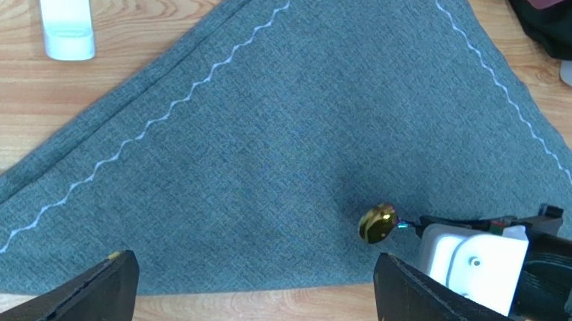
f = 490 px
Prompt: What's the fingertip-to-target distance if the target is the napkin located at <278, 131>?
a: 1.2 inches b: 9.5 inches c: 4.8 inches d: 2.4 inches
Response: b

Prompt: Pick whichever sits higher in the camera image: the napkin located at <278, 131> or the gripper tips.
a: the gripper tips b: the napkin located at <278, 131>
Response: b

